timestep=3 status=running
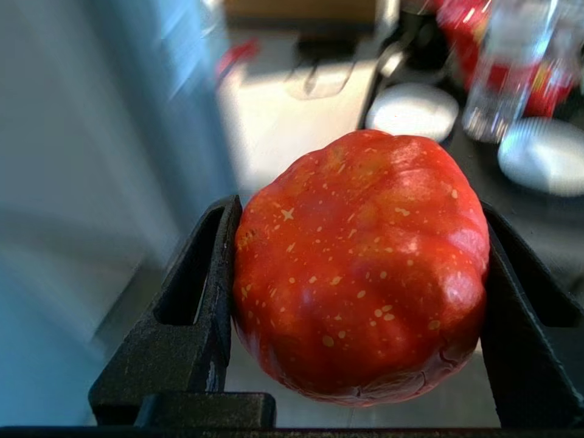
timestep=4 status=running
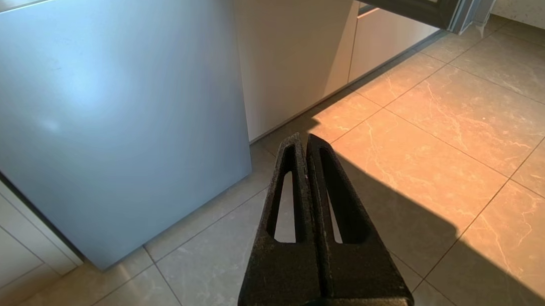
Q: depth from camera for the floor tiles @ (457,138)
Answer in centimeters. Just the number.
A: 136
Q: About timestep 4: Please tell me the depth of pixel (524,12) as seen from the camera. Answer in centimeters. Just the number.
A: 192
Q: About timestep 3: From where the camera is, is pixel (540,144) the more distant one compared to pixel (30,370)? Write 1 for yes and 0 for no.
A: 0
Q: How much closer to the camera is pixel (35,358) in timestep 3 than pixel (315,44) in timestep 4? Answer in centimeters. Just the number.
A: 31
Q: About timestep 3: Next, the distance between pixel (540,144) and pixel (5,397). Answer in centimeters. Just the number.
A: 106
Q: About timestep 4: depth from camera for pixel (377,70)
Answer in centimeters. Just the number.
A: 172
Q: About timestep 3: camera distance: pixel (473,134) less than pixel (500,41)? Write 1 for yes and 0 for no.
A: 0
